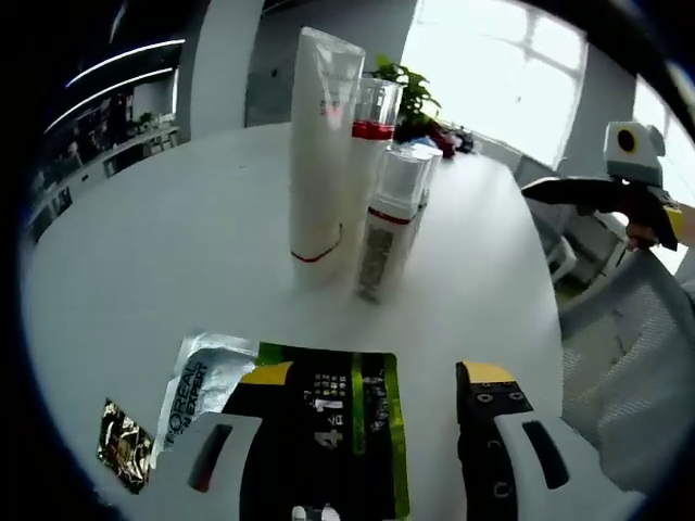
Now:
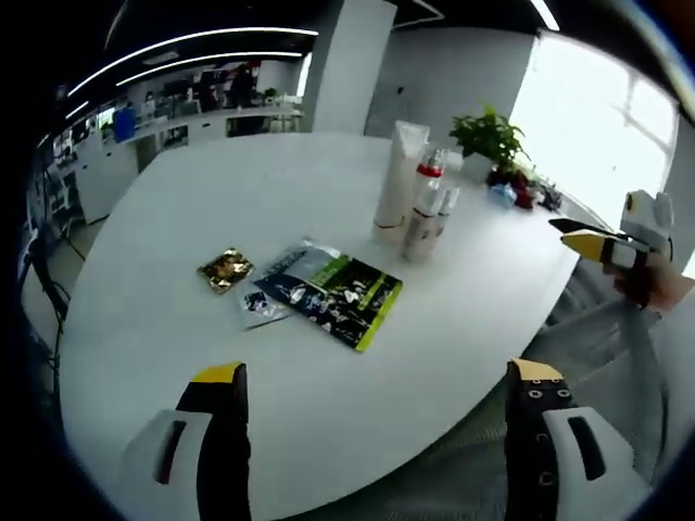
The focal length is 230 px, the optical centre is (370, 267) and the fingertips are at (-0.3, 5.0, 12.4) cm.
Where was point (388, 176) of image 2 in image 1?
[295, 173]
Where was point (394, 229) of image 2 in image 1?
[331, 254]
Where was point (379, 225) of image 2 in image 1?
[302, 257]
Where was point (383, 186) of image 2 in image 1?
[292, 190]
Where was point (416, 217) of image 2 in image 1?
[379, 225]
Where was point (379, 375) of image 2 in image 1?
out of view
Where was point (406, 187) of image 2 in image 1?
[338, 173]
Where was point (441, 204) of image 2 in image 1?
[421, 190]
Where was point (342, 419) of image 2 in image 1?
out of view
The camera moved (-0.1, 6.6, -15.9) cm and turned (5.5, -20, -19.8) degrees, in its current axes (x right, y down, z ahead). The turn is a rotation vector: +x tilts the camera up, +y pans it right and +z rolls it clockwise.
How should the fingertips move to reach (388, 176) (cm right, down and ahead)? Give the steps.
Same point in image 1: (295, 173)
Lens distortion: too large to triangulate
Depth by eye ~ 28.5 cm
Right of the camera ~ 2.3 cm
Down from the camera ~ -11.9 cm
Offset = (right, down, depth) - fingertips = (2.3, -11.9, 28.5) - (-0.3, 5.0, 12.4) = (2.6, -16.9, 16.1) cm
Between the fingers? no
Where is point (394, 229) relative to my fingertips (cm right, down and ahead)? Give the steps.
Same point in image 1: (331, 254)
Lens distortion: small
With the camera's turn undone = (331, 254) rotated by (-5.5, 20, 19.8) degrees = (413, 277)
Disparity in y = 277 - 229 = 48 px
Pixels from centre = 277 - 267 = 10 px
Depth = (focal length * move down - pixels from centre * move ahead) / disparity = (230 * 6.6 - 10 * (-15.9)) / 48 = (1518 - (-159)) / 48 = 1677 / 48 = 34.9 cm
Right of the camera = (x - centre x) * depth / focal length = (394 - 370) * 34.9 / 230 = 3.6 cm
Down from the camera = (y - centre y) * depth / focal length = (229 - 267) * 34.9 / 230 = -5.8 cm
Offset = (right, down, depth) - fingertips = (3.6, -5.8, 34.9) - (-0.3, 5.0, 12.4) = (3.9, -10.8, 22.5) cm
Between the fingers? no
